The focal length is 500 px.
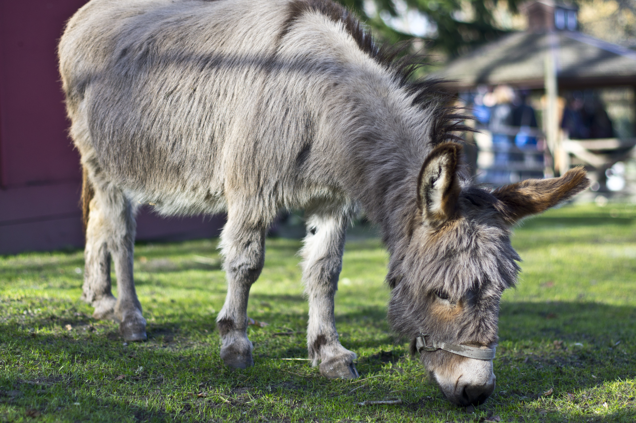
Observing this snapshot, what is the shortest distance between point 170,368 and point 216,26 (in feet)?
7.40

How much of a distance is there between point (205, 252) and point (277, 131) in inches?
186

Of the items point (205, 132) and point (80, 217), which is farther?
point (80, 217)

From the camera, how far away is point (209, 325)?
3.95 metres

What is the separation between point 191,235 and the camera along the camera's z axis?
8562 mm

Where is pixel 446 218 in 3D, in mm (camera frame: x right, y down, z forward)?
(634, 36, 2482)

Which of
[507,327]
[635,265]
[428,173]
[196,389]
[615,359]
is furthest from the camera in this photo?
[635,265]

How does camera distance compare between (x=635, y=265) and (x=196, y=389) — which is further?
(x=635, y=265)

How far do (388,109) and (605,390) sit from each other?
2069 mm

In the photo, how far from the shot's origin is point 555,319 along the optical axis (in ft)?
14.8

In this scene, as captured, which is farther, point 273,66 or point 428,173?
point 273,66

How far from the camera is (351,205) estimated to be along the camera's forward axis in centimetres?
332

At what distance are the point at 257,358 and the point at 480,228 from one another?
1.73m

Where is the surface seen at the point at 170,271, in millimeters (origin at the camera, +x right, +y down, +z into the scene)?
(-1750, 712, 5926)

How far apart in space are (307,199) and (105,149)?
1680mm

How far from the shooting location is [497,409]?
271 cm

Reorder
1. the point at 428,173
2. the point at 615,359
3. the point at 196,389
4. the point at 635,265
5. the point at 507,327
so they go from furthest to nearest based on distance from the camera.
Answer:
the point at 635,265 > the point at 507,327 > the point at 615,359 > the point at 196,389 > the point at 428,173

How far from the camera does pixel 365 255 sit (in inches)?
300

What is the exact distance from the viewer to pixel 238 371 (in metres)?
3.06

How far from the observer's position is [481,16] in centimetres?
1522

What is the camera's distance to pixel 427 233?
254 cm

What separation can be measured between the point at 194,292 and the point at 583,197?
41.7 ft

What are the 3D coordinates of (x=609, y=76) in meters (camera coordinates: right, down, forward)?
(7.75, -3.59, 13.32)
